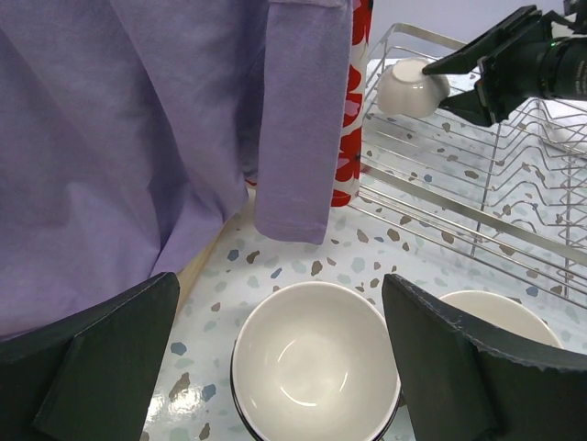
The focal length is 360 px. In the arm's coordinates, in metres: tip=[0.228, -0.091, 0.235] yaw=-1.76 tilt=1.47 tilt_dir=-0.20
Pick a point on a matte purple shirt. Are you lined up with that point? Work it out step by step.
Matte purple shirt: pixel (141, 106)
Spot straight below the gripper: (270, 376)
Gap right in the image ≈ -0.095 m
Gap up in the image ≈ 0.139 m
Image right, in the arm's axes = (cos(yaw), sin(yaw)) = (cos(-1.76), sin(-1.76)) = (-0.188, -0.982)
Image up, in the arm's axes = (-sin(yaw), cos(yaw)) = (0.982, -0.188)
Move = gap right * image right + gap up * image up = -0.095 * (-0.188, -0.982) + 0.139 * (0.982, -0.188) = (0.154, 0.067) m
New position = tip + move = (0.228, -0.091) + (0.154, 0.067) = (0.382, -0.024) m
Distance to move = sqrt(0.154^2 + 0.067^2) = 0.168 m
Lined up (within 0.02 m)? 0.168 >= 0.02, so no
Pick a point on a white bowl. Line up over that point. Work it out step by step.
White bowl: pixel (408, 92)
Spot straight below the gripper: (270, 376)
Gap right in the image ≈ 0.165 m
Gap up in the image ≈ 0.340 m
Image right, in the arm's axes = (cos(yaw), sin(yaw)) = (cos(-1.76), sin(-1.76)) = (-0.188, -0.982)
Image up, in the arm's axes = (-sin(yaw), cos(yaw)) = (0.982, -0.188)
Move = gap right * image right + gap up * image up = 0.165 * (-0.188, -0.982) + 0.340 * (0.982, -0.188) = (0.303, -0.226) m
New position = tip + move = (0.228, -0.091) + (0.303, -0.226) = (0.531, -0.317) m
Distance to move = sqrt(0.303^2 + (-0.226)^2) = 0.378 m
Lined up before moving (within 0.02 m)? 0.378 >= 0.02, so no
